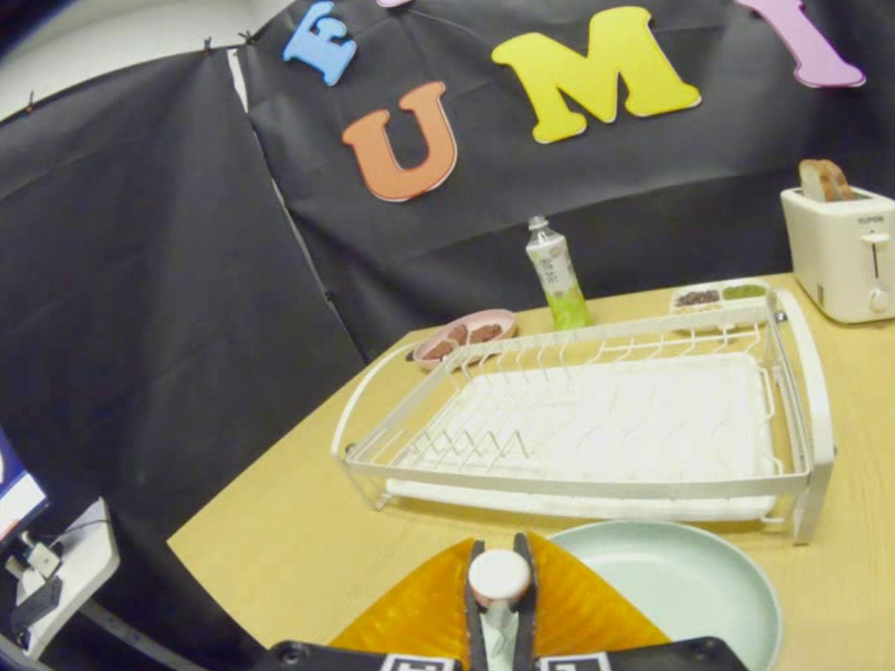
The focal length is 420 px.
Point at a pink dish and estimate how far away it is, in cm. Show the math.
Pixel: (482, 327)
Edge pixels: (414, 356), (513, 314)
Apparent span = √((513 - 414)² + (356 - 314)²) = 108 px
Real span ≈ 21.1 cm
Depth = focal length · real span / apparent span = 420 · 21.1 / 108 = 82.1 cm
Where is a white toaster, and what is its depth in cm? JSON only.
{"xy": [843, 231], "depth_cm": 33.7}
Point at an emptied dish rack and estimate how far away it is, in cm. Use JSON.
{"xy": [599, 422], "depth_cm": 40.8}
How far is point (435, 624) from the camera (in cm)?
8.7
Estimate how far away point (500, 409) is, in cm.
49.4
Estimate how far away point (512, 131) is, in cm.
69.2
